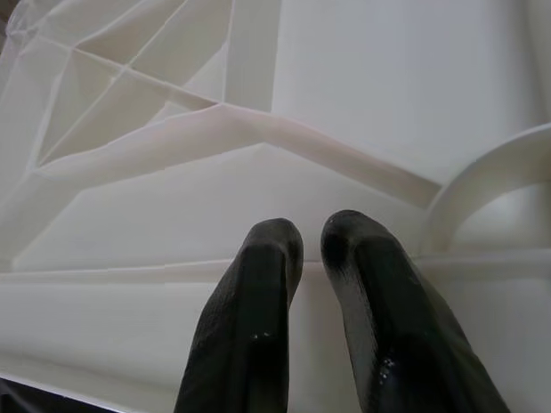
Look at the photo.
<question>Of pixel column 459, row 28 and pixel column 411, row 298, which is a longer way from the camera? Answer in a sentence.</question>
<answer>Out of pixel column 459, row 28 and pixel column 411, row 298, the one further from the camera is pixel column 459, row 28.</answer>
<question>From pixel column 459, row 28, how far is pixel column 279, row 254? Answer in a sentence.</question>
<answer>Pixel column 459, row 28 and pixel column 279, row 254 are 11.1 cm apart.</answer>
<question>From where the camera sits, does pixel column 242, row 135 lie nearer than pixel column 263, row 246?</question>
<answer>no</answer>
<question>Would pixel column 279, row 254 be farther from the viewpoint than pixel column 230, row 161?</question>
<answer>no</answer>
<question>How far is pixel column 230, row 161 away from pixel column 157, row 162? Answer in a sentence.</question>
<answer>Measured in 3D, the distance from pixel column 230, row 161 to pixel column 157, row 162 is 4.0 cm.</answer>
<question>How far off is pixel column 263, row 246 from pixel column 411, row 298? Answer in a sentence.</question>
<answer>The distance of pixel column 411, row 298 from pixel column 263, row 246 is about 3.2 cm.</answer>
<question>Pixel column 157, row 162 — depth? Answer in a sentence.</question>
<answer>Seen from the camera, pixel column 157, row 162 lies at a depth of 17.4 cm.</answer>
